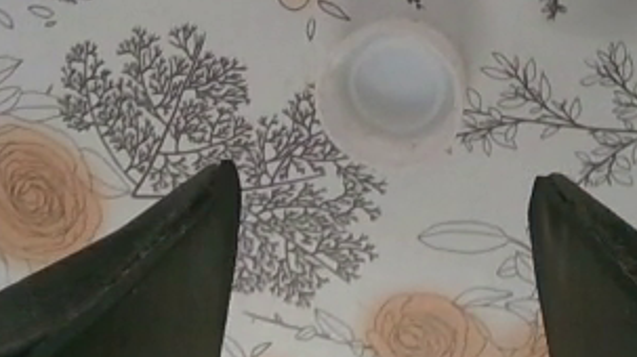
the small white cap depth: 18 cm
true width of the small white cap: 3 cm
